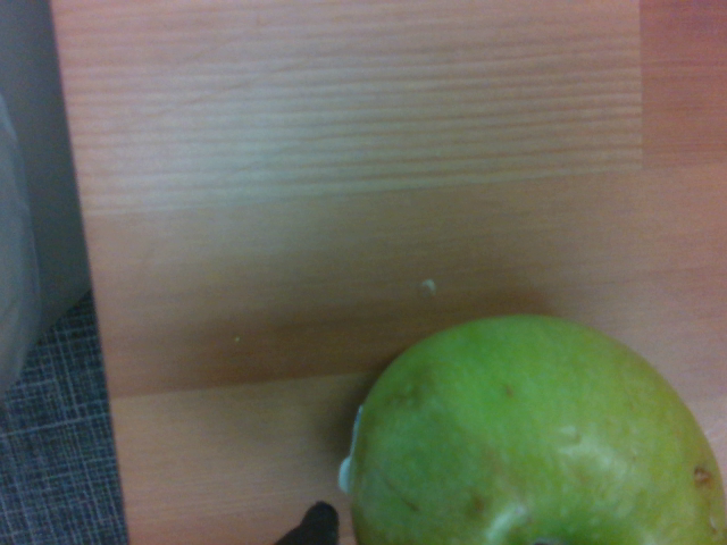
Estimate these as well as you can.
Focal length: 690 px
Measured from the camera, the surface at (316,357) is 6.5 inches away.
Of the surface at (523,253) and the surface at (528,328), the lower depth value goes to the surface at (528,328).
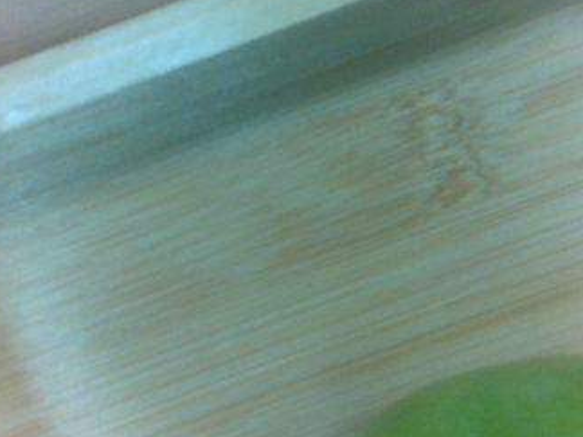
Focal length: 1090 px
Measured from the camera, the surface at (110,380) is 7.2 inches away.
